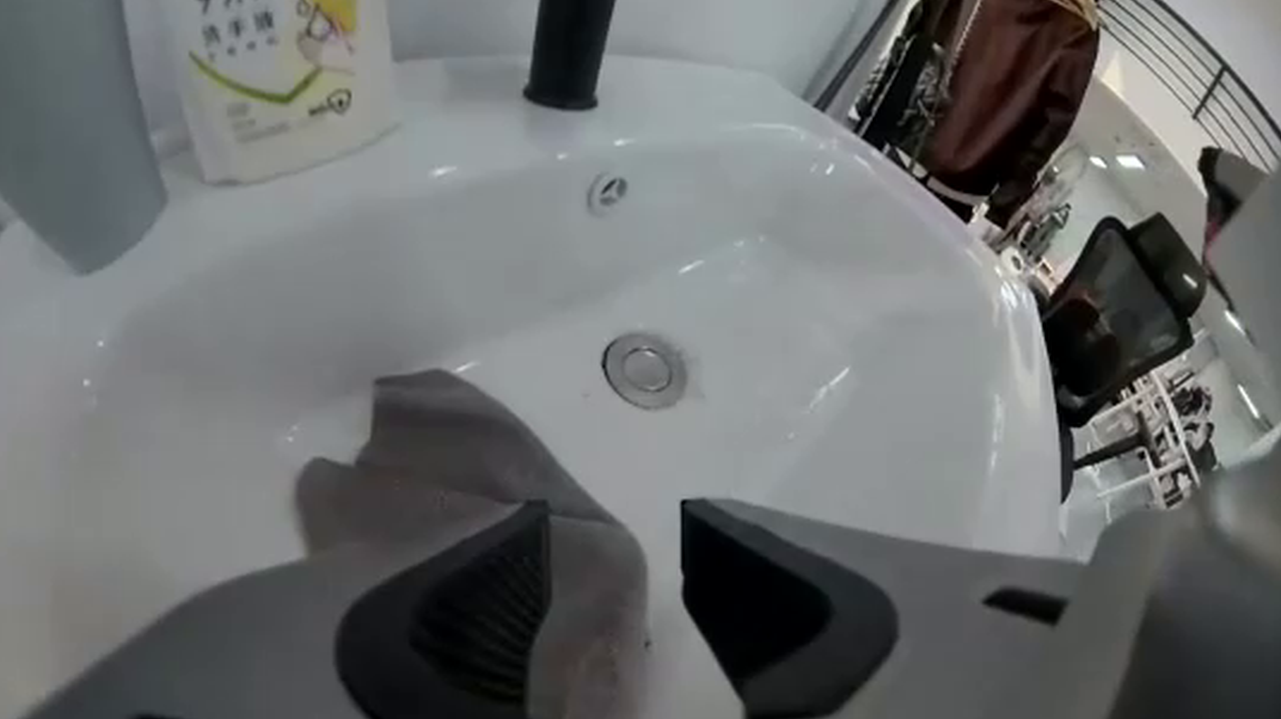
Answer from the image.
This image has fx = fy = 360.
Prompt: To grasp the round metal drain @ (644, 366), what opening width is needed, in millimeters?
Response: 57 mm

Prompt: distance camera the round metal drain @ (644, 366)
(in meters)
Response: 0.245 m

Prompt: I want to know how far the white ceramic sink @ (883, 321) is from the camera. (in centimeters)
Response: 29.6 cm

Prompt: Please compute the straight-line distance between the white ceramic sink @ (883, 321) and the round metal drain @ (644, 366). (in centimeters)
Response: 24.0 cm

